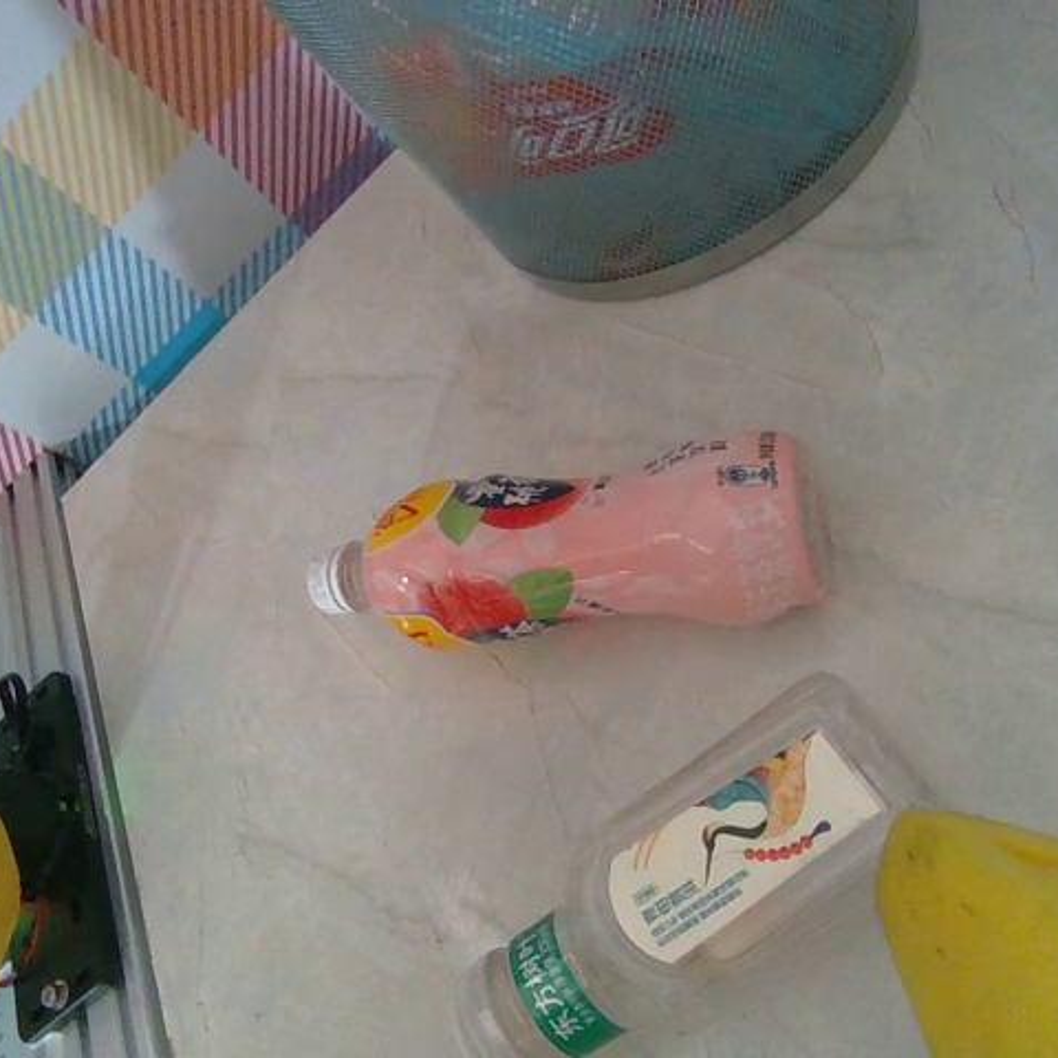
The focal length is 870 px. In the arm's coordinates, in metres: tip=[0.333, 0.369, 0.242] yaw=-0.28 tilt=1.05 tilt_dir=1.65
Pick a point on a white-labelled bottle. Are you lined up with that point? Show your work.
White-labelled bottle: pixel (743, 858)
Where the gripper would land if lowered vertically: (794, 935)
Error right in the picture ≈ -0.008 m
Error up in the picture ≈ 0.018 m
Picture right, in the arm's axes = (cos(yaw), sin(yaw)) = (cos(-0.28), sin(-0.28)) = (0.961, -0.276)
Picture up, in the arm's axes = (-sin(yaw), cos(yaw)) = (0.276, 0.961)
Move = error right × picture right + error up × picture up = -0.008 × (0.961, -0.276) + 0.018 × (0.276, 0.961) = (-0.003, 0.020) m
Target = tip + move = (0.333, 0.369) + (-0.003, 0.020) = (0.330, 0.389) m
Distance to move = √((-0.003)² + 0.020²) = 0.02022 m
Lined up (within 0.02 m)? 0.02022 ≥ 0.02, so no
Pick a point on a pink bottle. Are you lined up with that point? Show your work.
Pink bottle: pixel (710, 534)
Where the gripper would land if lowered vertically: (794, 935)
Error right in the picture ≈ -0.003 m
Error up in the picture ≈ 0.117 m
Picture right, in the arm's axes = (cos(yaw), sin(yaw)) = (cos(-0.28), sin(-0.28)) = (0.961, -0.276)
Picture up, in the arm's axes = (-sin(yaw), cos(yaw)) = (0.276, 0.961)
Move = error right × picture right + error up × picture up = -0.003 × (0.961, -0.276) + 0.117 × (0.276, 0.961) = (0.029, 0.113) m
Target = tip + move = (0.333, 0.369) + (0.029, 0.113) = (0.362, 0.482) m
Distance to move = √(0.029² + 0.113²) = 0.117 m
Lined up (within 0.02 m)? 0.117 ≥ 0.02, so no
